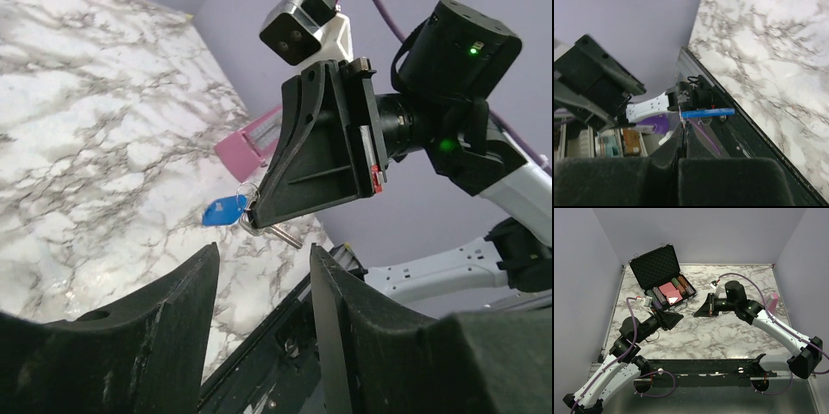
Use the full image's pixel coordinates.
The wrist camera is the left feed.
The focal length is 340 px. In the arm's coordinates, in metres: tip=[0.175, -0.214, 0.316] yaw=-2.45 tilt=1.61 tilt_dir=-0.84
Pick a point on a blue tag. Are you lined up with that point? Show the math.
Blue tag: at (220, 209)
Where the gripper would land if it went straight down: (41, 392)
Error right in the image ≈ -0.002 m
Error up in the image ≈ 0.051 m
Image right, in the arm's axes = (cos(yaw), sin(yaw)) = (cos(-2.45), sin(-2.45)) = (-0.770, -0.638)
Image up, in the arm's axes = (-sin(yaw), cos(yaw)) = (0.638, -0.770)
Move = error right × image right + error up × image up = -0.002 × (-0.770, -0.638) + 0.051 × (0.638, -0.770) = (0.034, -0.038) m
Goal = tip + move = (0.175, -0.214) + (0.034, -0.038) = (0.209, -0.252) m
Length of the move = √(0.034² + (-0.038)²) = 0.051 m
Lined up (within 0.02 m)? 0.051 ≥ 0.02, so no
